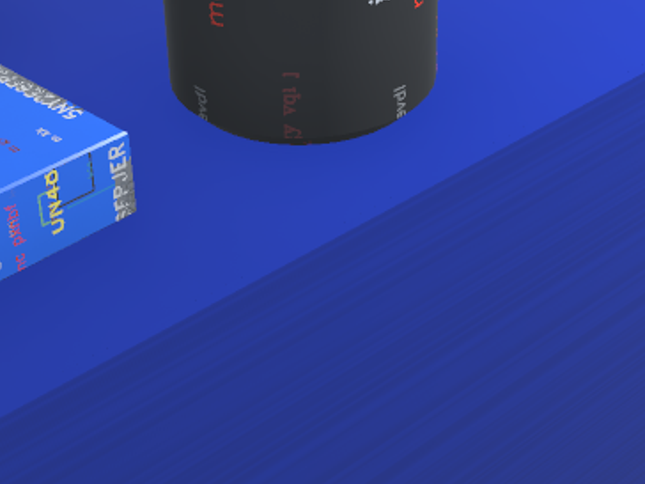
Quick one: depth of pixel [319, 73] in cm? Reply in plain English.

Estimated at 44.5 cm.

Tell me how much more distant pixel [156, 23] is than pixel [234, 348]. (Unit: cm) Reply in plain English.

Approximately 12.6 cm.

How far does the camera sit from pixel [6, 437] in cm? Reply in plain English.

That's 36.7 cm.

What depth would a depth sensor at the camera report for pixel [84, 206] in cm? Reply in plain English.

Roughly 41.9 cm from the viewpoint.

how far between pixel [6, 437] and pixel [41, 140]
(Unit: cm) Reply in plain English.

9.0 cm

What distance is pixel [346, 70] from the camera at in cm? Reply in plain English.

I'd estimate 44.6 cm.

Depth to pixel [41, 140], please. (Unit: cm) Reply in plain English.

41.6 cm or so.

